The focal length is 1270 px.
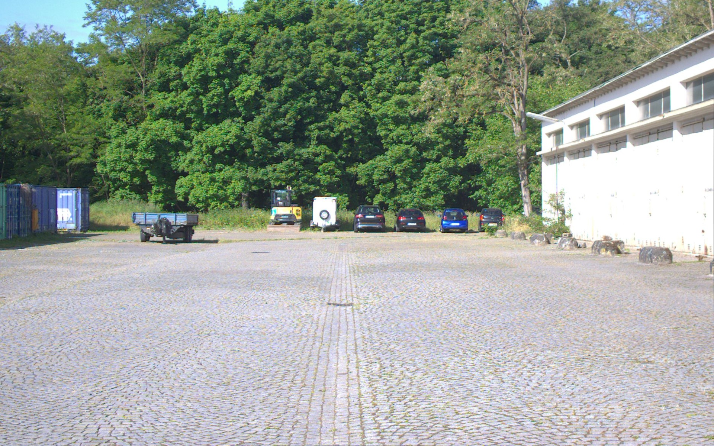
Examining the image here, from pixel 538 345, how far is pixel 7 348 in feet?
19.1

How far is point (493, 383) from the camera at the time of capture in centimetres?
1102

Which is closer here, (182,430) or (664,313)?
(182,430)

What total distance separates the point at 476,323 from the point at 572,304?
2977mm

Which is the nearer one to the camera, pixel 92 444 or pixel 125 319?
pixel 92 444

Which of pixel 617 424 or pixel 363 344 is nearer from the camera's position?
pixel 617 424

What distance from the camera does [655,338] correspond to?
14026 mm

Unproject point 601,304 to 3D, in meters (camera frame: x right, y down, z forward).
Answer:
(3.64, 1.26, 18.79)

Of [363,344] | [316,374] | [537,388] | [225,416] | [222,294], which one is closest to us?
[225,416]

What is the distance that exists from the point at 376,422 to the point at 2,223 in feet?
153

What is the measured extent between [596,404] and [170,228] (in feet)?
161

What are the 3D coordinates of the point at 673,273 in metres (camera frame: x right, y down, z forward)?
(6.59, 1.13, 26.33)

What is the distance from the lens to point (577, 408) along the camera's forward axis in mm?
9474

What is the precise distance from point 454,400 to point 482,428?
1454 mm

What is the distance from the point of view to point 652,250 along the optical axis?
3635 centimetres

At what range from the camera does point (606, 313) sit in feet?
57.0

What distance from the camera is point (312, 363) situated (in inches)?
509

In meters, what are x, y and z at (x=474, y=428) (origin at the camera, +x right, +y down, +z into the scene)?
(0.82, 1.43, 8.77)

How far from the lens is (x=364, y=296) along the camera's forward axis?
23.0 m

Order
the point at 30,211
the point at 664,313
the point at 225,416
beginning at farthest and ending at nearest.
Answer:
the point at 30,211 → the point at 664,313 → the point at 225,416

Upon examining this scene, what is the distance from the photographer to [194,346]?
14143 mm

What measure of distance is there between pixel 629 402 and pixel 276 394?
9.57 ft

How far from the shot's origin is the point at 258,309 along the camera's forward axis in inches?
789
